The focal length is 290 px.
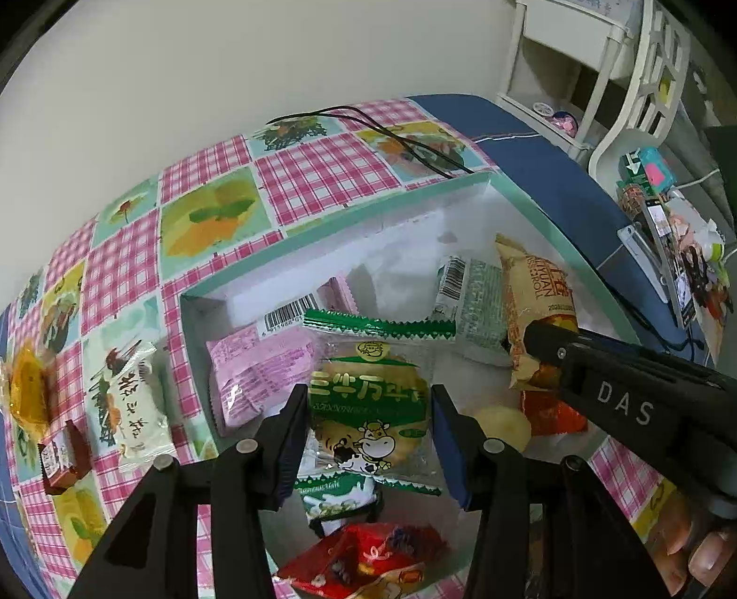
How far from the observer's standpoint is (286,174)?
0.267 metres

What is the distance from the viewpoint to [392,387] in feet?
0.336

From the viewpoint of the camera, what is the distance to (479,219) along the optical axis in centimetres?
24.1

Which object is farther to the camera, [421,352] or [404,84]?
[404,84]

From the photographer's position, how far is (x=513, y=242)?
0.538 ft

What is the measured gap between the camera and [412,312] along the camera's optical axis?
7.70 inches

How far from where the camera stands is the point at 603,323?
0.183m

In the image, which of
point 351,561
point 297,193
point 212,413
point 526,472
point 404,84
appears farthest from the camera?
point 404,84

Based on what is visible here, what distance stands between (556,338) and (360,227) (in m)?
0.159

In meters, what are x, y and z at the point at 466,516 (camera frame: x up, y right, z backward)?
(-0.128, 0.060, -0.129)

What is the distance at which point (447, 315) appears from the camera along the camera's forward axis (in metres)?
0.164

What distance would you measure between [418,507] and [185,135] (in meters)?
0.464

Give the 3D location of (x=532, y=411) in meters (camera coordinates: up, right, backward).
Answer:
(-0.070, 0.105, -0.152)

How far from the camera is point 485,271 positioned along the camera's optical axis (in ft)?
0.593

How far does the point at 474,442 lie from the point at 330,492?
0.274 ft

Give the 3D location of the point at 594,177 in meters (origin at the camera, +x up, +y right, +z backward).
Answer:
(0.199, 0.352, -0.318)

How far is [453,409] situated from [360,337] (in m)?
0.046

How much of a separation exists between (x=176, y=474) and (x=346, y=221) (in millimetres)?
189

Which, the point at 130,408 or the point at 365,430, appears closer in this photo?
the point at 365,430

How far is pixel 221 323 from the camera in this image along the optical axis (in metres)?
0.190

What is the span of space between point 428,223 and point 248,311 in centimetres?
16.0

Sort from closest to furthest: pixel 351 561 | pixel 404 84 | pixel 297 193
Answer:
pixel 351 561, pixel 297 193, pixel 404 84

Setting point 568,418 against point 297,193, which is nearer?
point 568,418
